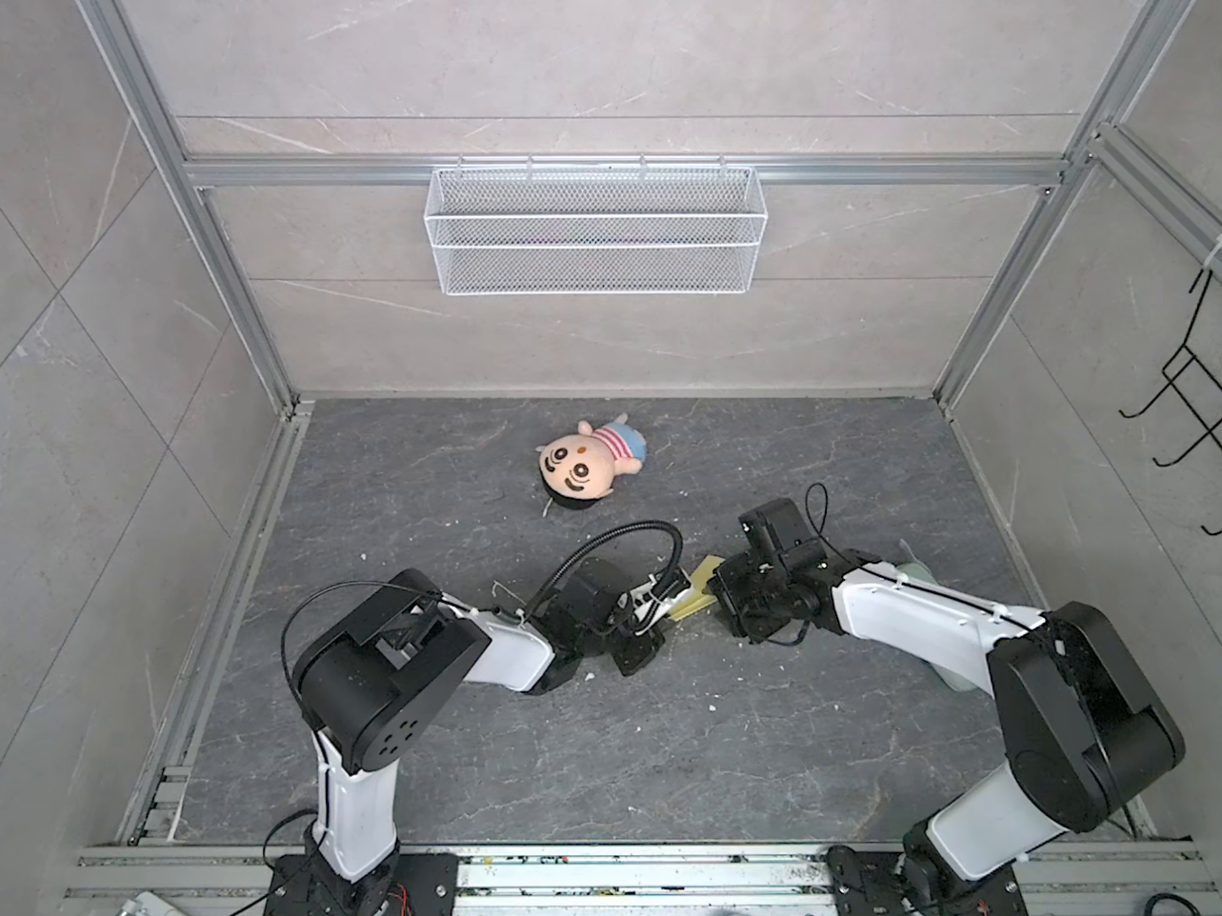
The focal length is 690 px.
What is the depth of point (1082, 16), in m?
0.818
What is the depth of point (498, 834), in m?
0.787
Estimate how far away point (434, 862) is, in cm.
76.1
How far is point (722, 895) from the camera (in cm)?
75.7
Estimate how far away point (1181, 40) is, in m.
0.808
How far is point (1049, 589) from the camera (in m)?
1.025
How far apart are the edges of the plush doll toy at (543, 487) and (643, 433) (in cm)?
18.3
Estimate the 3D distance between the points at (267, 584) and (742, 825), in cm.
71.3
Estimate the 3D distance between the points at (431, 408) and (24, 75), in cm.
67.1
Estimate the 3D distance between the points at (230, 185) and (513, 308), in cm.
43.5
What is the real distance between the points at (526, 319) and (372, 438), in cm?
32.7
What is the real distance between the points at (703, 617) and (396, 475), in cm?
52.9
